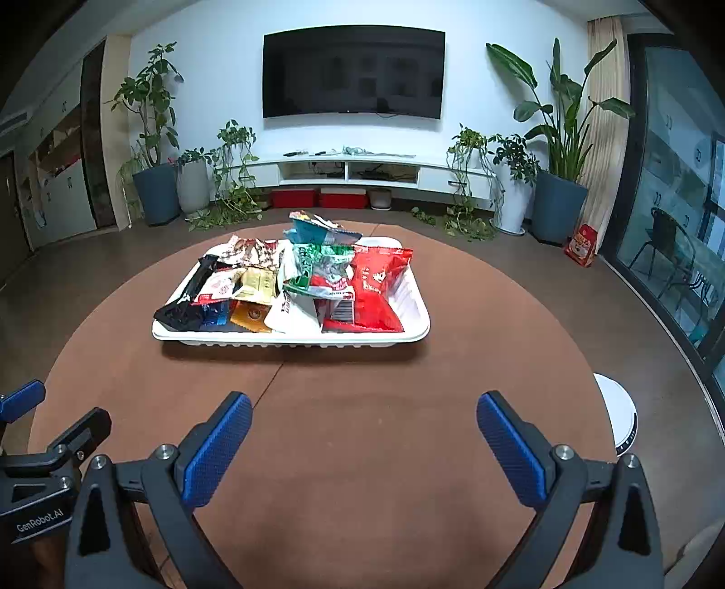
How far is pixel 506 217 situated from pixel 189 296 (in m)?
2.104

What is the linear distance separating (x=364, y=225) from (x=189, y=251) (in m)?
0.324

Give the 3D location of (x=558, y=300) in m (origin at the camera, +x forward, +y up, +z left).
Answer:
(1.222, 0.077, -1.039)

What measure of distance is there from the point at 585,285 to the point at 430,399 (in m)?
1.827

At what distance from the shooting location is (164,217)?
1833mm

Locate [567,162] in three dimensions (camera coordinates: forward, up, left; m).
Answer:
(1.398, 1.116, -1.489)

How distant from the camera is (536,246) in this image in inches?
68.38

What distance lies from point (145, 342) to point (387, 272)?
0.276 m

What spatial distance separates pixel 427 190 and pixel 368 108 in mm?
778

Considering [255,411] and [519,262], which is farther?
[519,262]

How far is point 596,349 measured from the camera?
941 millimetres

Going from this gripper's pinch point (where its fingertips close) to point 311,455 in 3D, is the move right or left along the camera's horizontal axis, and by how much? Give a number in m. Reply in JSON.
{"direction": "left", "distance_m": 0.036}

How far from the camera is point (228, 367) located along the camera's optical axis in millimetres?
225

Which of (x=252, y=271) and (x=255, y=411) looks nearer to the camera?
(x=255, y=411)

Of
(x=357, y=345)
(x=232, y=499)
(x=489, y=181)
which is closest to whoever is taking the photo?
(x=232, y=499)

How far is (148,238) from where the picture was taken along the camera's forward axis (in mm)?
1691

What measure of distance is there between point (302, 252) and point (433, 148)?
6.754 ft

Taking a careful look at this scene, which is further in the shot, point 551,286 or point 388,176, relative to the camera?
point 388,176

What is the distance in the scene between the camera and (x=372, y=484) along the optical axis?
155 millimetres

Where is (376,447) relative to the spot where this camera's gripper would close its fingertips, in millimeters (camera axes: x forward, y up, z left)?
(47, -55, -8)

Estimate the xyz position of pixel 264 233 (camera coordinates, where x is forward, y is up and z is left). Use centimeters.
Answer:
(46.5, 14.6, 17.9)

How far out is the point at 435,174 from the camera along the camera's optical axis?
1682 millimetres

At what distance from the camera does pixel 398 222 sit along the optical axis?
5.981 ft

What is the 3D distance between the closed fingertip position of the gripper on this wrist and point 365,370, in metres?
0.103

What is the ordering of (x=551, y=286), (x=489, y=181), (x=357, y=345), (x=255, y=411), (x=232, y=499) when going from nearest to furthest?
(x=232, y=499) → (x=255, y=411) → (x=357, y=345) → (x=551, y=286) → (x=489, y=181)

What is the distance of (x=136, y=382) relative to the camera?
197 millimetres

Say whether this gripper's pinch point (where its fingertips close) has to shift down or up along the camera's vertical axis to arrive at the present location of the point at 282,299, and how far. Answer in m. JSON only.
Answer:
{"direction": "up", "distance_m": 0.049}
